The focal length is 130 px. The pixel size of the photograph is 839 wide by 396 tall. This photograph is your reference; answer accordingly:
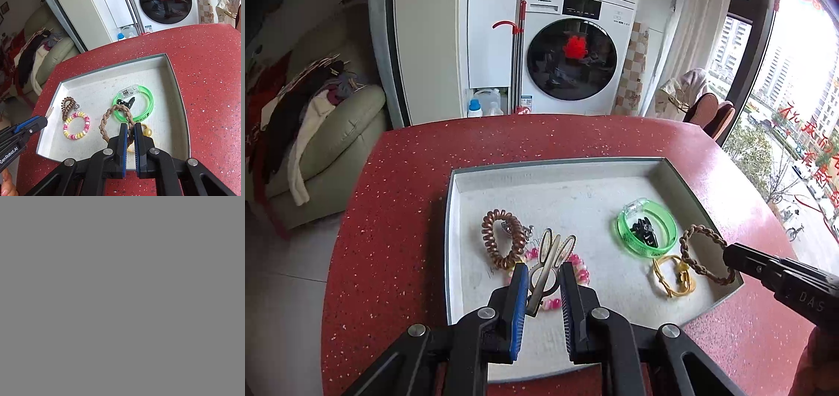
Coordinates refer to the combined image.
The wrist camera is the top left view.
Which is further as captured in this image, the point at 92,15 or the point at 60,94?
the point at 92,15

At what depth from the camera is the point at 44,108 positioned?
36.1 centimetres

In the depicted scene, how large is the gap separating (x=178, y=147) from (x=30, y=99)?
1467 millimetres

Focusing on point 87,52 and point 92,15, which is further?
point 92,15

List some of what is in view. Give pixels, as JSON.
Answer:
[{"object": "brown braided band", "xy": [106, 117]}, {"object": "clear green bangle", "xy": [134, 103]}]

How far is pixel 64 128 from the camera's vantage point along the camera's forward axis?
25.4 centimetres

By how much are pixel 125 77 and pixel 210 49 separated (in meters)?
0.23

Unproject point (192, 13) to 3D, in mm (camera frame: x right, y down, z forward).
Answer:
(692, -827, 858)

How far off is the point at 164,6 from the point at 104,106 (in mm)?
1140

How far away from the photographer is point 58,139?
25.4 centimetres

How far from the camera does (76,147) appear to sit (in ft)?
0.74

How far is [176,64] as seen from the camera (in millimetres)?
256

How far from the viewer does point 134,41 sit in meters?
0.38

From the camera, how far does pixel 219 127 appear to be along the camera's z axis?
14.7cm

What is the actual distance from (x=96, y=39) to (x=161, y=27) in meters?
0.66

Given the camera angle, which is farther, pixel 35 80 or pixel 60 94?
pixel 35 80

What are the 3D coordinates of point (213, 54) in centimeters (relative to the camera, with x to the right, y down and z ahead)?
(22.5, -10.6, 22.8)

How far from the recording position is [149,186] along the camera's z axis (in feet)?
0.47
